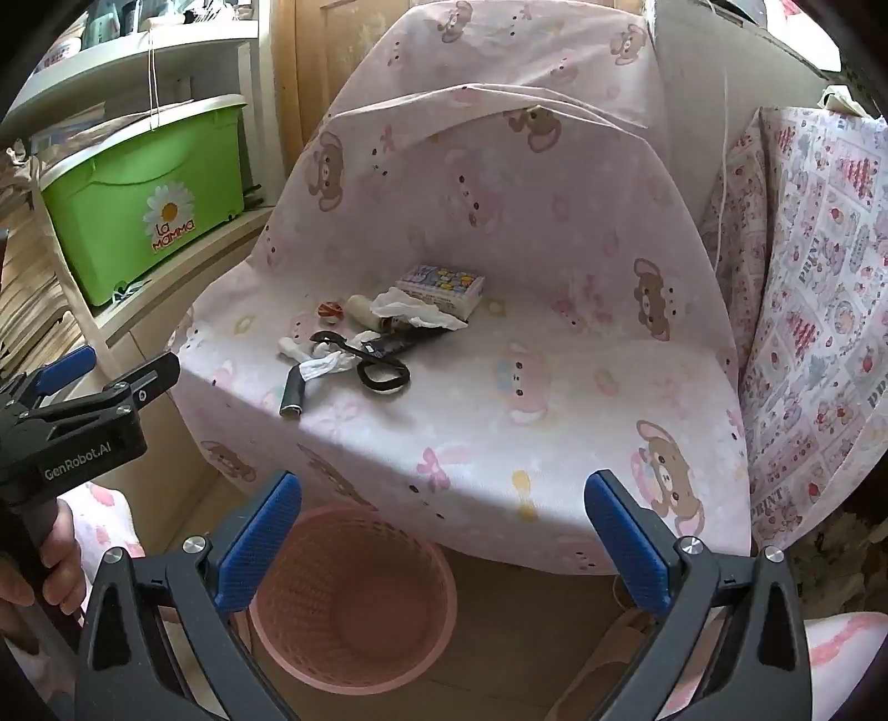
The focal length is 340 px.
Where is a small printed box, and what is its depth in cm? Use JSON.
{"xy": [454, 291], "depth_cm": 30.4}
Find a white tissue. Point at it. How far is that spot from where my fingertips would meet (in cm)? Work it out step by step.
Where the fingertips would meet: at (446, 467), depth ≈ 12.9 cm
White tissue: at (393, 304), depth ≈ 27.5 cm
Ahead = object depth − fingertip depth = 27.5 − 12.9 = 14.6 cm
Right of the fingertips ≈ -4.2 cm
Down from the fingertips ≈ -9.3 cm
Straight-line distance = √(ahead² + right² + down²) = √(14.6² + (-4.2)² + (-9.3)²) = 17.8 cm
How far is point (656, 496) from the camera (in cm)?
18.1
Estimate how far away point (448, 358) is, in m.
0.280
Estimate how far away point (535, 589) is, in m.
0.484
